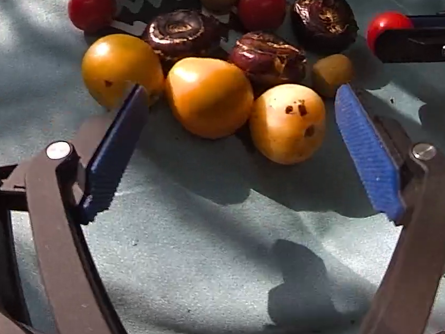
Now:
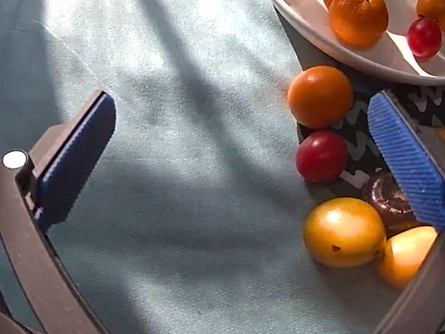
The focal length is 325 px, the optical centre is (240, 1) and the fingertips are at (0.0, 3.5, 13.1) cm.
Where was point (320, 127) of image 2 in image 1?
out of view
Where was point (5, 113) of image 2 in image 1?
out of view
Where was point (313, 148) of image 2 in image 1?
out of view
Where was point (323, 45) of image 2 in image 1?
out of view
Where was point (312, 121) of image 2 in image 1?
out of view
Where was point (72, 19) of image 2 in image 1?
out of view
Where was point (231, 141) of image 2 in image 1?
[20, 14]
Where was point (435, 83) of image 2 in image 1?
out of view
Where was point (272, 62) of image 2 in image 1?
out of view
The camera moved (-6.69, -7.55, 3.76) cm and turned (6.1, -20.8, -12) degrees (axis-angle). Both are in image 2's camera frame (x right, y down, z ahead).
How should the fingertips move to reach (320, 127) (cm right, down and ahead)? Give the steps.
In image 1: out of view, so can't triangulate
Depth by eye: about 17.7 cm
Right of the camera: about 4.7 cm
Down from the camera: about 7.4 cm
Offset = (right, down, depth) - fingertips = (4.7, 7.4, 17.7) - (0.0, 3.5, 13.1) = (4.7, 3.9, 4.6) cm
Between the fingers? no
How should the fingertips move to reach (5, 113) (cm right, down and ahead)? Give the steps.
In image 1: out of view, so can't triangulate
Depth by eye: about 15.7 cm
Right of the camera: about -14.9 cm
Down from the camera: about 7.1 cm
Offset = (right, down, depth) - fingertips = (-14.9, 7.1, 15.7) - (0.0, 3.5, 13.1) = (-14.9, 3.6, 2.6) cm
Between the fingers? no
